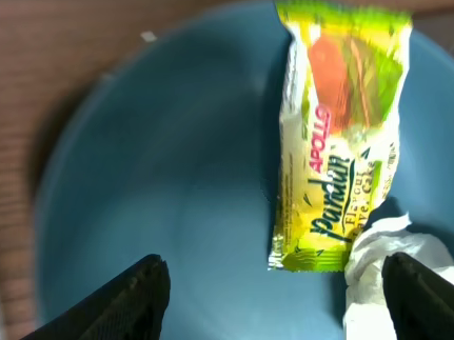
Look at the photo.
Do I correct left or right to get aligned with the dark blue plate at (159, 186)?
left
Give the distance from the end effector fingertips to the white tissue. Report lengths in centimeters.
9.1 centimetres
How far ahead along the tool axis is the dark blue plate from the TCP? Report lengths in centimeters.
6.7 centimetres
